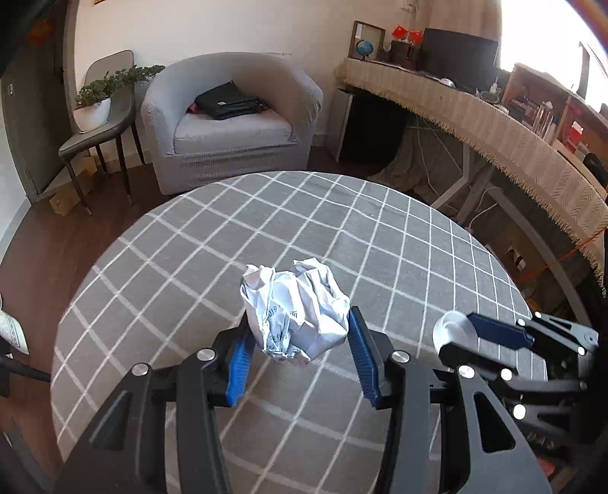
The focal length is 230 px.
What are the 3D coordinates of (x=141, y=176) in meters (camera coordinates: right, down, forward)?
(-0.984, -0.457, 1.123)

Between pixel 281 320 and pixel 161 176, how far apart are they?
0.970 metres

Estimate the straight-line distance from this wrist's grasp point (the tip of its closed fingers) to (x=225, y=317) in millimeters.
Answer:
57

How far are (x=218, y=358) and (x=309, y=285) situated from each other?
50 millimetres

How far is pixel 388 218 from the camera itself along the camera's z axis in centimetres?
25.0

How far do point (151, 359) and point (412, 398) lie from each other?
151mm

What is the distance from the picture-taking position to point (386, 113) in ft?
3.946

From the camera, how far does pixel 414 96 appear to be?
2.507ft

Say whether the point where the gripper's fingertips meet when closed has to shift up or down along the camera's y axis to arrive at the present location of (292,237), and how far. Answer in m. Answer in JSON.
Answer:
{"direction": "up", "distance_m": 0.047}

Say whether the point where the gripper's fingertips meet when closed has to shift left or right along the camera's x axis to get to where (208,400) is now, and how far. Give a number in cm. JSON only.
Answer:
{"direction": "left", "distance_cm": 2.8}

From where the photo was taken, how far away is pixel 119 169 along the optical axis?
3.763ft

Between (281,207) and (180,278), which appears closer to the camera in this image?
(180,278)

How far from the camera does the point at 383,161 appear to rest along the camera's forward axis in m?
1.480

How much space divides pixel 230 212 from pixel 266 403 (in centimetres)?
17.3

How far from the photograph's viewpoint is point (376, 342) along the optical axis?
0.086 m

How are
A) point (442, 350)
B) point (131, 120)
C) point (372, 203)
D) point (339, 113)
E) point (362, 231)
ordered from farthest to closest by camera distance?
point (339, 113) → point (131, 120) → point (372, 203) → point (362, 231) → point (442, 350)

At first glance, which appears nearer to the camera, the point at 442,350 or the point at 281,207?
the point at 442,350

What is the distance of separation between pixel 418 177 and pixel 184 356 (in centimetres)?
156.5

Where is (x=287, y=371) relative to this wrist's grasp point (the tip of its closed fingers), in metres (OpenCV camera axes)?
(-0.009, 0.040, 0.002)

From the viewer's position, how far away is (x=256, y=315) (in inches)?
3.42

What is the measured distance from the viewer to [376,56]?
1.083 metres

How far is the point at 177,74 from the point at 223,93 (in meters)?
0.270

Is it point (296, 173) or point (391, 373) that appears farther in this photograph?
point (296, 173)

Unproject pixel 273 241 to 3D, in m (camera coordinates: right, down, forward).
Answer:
(-0.026, -0.009, 0.203)

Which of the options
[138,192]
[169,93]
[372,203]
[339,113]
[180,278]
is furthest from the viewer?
[339,113]

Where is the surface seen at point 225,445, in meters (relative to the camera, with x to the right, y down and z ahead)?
(-0.044, 0.112, 0.094)

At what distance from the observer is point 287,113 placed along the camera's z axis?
2.908ft
